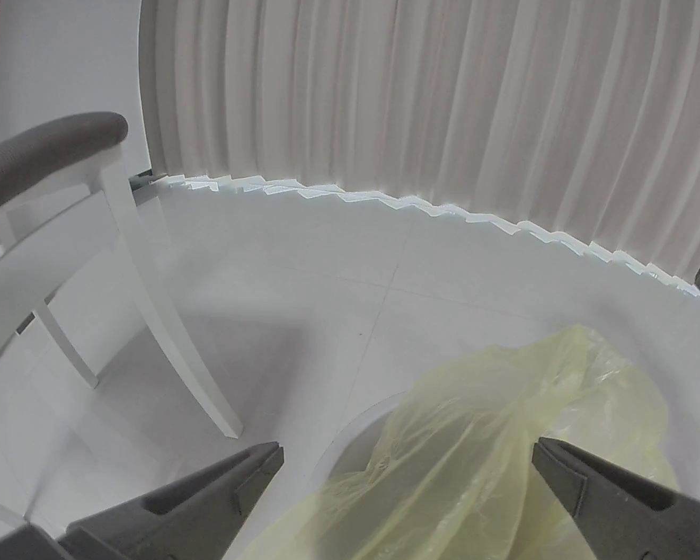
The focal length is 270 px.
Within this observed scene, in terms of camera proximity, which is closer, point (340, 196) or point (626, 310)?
point (626, 310)

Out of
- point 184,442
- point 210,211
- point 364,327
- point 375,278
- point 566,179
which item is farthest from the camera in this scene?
point 210,211

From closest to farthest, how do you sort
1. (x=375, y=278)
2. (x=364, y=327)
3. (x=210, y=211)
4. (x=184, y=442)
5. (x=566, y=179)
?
(x=184, y=442) → (x=364, y=327) → (x=375, y=278) → (x=566, y=179) → (x=210, y=211)

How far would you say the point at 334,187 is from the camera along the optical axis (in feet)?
4.530

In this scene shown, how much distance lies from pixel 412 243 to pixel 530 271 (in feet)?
1.404

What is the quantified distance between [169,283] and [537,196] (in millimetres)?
1428

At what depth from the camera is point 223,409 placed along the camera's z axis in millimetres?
354

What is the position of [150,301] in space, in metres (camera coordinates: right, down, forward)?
(-0.189, 0.016, 0.234)

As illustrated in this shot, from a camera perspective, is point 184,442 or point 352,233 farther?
point 352,233

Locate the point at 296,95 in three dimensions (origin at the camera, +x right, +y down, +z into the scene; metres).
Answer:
(-0.275, -0.866, 1.180)

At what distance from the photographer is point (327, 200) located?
1.298 meters

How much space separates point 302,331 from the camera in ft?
1.931

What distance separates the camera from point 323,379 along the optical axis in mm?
487

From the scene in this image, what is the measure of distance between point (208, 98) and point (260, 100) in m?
0.326

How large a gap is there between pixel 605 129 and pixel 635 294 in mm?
707

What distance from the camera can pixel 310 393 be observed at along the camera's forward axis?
0.463 m

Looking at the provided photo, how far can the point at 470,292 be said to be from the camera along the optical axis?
2.323 ft

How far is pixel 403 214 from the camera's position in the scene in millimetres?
1164

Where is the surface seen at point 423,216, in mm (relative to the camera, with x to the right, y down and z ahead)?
(313, -283, 1166)

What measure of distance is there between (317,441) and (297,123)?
4.398 ft

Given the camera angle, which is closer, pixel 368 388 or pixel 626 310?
pixel 368 388

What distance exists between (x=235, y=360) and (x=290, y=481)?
0.266m

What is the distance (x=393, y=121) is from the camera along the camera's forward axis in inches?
43.76
